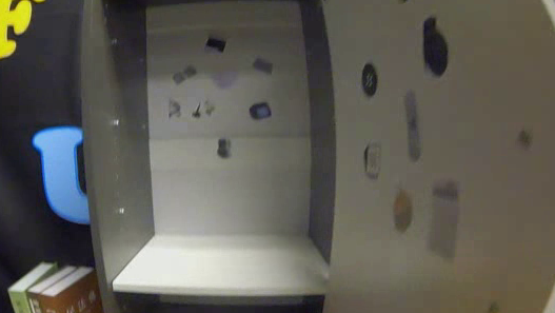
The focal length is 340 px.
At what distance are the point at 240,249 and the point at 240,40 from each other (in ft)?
1.756

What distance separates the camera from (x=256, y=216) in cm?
77.5

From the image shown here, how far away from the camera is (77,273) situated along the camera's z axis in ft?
1.835

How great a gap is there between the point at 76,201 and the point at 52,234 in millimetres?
149

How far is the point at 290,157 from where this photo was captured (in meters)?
0.778

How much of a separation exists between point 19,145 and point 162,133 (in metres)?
0.367

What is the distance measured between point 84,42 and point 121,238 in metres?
0.374

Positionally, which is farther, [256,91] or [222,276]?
[256,91]

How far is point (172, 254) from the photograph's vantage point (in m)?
0.617

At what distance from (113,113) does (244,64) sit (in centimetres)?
35.5

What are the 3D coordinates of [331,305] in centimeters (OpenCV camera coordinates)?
(9.2, 25.0, 47.6)

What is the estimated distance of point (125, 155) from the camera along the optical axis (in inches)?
22.69

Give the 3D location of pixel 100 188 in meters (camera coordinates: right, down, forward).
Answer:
(-0.255, 0.047, 0.452)

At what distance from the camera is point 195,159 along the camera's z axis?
758 mm

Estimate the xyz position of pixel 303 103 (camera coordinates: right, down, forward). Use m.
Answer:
(0.063, -0.138, 0.783)

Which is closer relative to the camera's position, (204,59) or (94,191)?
(94,191)

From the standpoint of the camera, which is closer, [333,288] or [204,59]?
[333,288]

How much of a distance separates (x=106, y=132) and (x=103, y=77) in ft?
0.337

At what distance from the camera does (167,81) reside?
29.58 inches

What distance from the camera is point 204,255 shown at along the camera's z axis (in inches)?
24.45

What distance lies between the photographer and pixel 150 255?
23.65 inches
